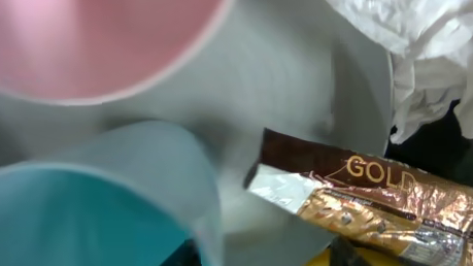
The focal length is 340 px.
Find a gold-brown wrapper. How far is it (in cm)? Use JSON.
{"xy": [402, 207], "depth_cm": 13.9}
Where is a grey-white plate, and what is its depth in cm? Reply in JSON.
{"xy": [309, 95], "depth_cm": 15.8}
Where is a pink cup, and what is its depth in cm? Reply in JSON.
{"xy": [81, 12], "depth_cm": 14.4}
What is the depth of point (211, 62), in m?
0.154
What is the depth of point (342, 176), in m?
0.129
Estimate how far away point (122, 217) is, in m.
0.122
